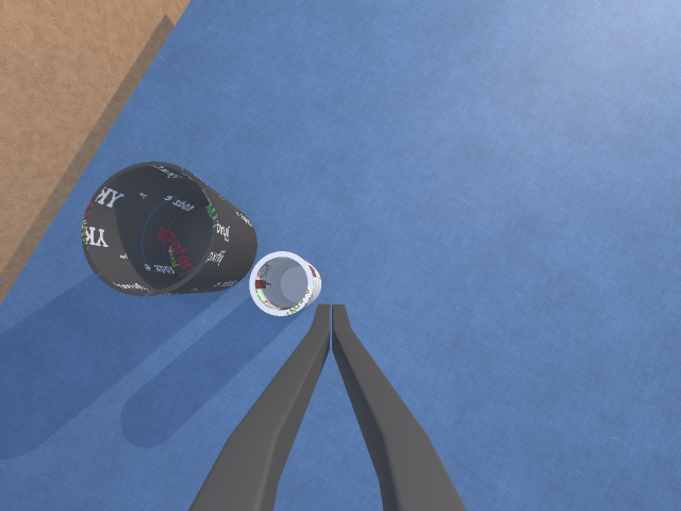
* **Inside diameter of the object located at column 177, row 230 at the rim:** 9.6 centimeters
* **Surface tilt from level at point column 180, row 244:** 0°
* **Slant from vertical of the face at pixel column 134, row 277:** 1°
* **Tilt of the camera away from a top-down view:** 6°
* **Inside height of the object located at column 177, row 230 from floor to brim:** 9.7 centimeters
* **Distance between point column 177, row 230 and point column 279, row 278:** 12.8 centimeters
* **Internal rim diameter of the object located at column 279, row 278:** 4.2 centimeters
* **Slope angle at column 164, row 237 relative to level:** 88°
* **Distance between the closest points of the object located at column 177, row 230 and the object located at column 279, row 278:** 2.9 centimeters
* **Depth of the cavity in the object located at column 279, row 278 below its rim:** 8.2 centimeters
